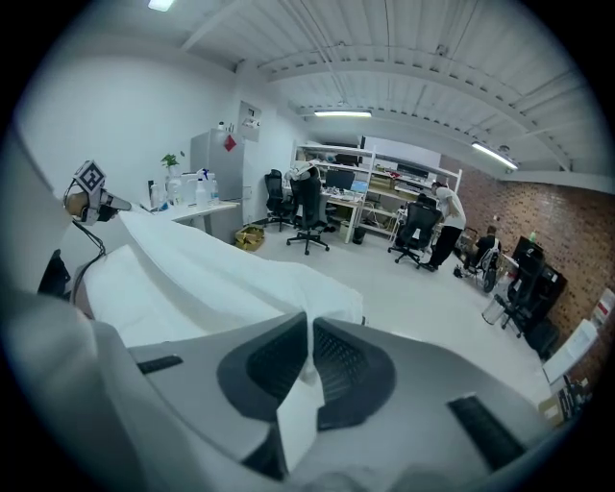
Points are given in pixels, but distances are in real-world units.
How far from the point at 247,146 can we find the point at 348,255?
2.309 meters

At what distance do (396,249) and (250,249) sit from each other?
2.460 m

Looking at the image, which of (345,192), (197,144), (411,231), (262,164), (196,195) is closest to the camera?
(196,195)

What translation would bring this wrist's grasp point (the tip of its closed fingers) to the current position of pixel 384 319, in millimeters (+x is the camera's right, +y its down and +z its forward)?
(703, 637, 1059)

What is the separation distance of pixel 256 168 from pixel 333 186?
1554 mm

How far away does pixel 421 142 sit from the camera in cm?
234.9

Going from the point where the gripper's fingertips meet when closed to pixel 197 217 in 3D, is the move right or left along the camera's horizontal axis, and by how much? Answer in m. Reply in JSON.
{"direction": "left", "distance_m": 0.843}

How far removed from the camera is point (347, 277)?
167.5cm

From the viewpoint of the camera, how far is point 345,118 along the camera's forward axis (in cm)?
280.8

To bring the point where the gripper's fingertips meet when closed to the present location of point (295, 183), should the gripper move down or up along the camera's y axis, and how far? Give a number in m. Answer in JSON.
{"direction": "up", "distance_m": 0.854}

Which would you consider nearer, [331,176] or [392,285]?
[392,285]

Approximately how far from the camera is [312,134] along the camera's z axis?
11.827 feet

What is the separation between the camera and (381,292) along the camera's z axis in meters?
1.487

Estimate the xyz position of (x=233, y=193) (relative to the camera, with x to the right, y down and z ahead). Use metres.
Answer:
(-0.970, -0.662, 1.665)

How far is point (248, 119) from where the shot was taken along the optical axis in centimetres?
166.4

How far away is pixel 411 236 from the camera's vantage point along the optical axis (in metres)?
1.924

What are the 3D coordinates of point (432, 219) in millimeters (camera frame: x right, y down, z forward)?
(1753, -367, 1674)

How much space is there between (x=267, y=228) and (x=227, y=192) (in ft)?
3.837

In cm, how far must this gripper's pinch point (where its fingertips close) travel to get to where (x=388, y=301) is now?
162.2

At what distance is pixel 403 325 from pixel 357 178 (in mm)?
3522

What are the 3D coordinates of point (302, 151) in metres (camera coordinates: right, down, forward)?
(-0.189, -2.336, 3.212)

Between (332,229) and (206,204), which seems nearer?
(206,204)

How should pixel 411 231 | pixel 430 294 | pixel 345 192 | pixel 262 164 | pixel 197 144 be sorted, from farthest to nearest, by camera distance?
pixel 345 192
pixel 262 164
pixel 411 231
pixel 430 294
pixel 197 144

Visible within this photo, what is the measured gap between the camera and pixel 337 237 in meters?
2.702

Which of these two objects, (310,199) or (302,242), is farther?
(302,242)

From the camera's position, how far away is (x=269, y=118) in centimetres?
198.6

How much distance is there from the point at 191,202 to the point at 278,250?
49.73 inches
